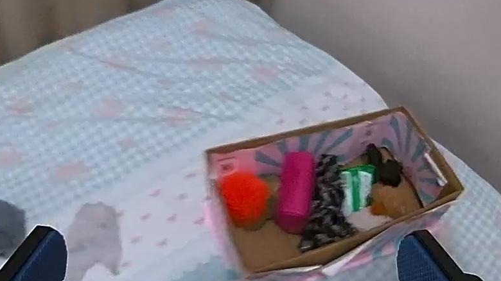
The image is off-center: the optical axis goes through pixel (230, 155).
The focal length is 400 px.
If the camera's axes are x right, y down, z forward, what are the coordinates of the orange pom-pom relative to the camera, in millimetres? (12, 96, 493)
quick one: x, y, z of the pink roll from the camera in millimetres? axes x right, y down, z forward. (77, 90, 494)
